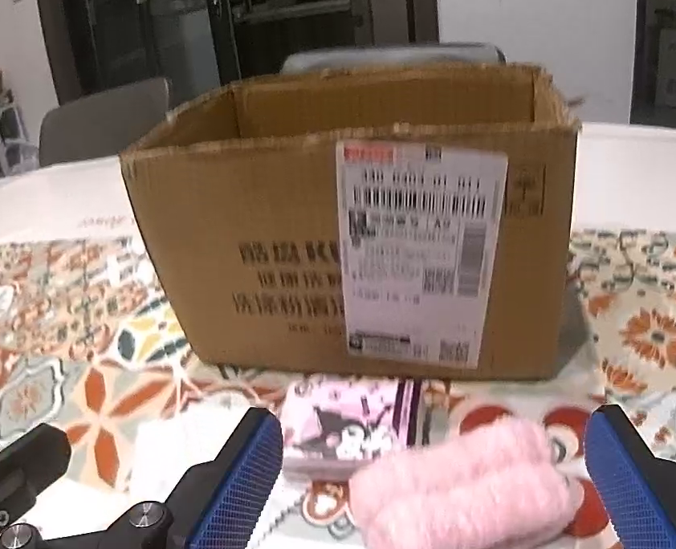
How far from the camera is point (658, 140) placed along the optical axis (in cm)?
53.6

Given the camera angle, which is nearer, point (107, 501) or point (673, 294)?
point (107, 501)

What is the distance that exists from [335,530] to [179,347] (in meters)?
0.19

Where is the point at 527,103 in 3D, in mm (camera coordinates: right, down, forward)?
(124, -116, 301)

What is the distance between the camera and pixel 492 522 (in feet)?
0.53

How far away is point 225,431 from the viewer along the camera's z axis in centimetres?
27.7

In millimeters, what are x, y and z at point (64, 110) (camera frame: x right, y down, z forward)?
(-581, -330, 876)

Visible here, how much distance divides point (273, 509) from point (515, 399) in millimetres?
144

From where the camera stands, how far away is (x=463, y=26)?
1.27 metres

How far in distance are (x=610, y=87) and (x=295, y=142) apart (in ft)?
4.60

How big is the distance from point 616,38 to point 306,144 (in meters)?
1.38

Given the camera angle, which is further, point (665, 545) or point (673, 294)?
point (673, 294)

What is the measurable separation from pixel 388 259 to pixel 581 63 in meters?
1.34

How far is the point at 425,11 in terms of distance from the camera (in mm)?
1280

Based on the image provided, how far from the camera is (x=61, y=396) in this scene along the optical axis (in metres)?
0.32

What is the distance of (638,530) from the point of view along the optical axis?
0.233ft

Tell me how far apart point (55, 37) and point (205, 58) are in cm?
68.5

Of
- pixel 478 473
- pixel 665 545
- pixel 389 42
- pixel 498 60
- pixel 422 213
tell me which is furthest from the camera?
pixel 389 42

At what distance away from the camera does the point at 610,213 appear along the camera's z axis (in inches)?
15.75

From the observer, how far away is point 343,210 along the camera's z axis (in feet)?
0.74

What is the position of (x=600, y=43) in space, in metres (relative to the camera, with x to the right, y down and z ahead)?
(0.726, -0.680, 1.171)

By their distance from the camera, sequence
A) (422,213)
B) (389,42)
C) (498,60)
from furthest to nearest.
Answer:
(389,42), (498,60), (422,213)

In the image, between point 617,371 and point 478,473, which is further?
point 617,371
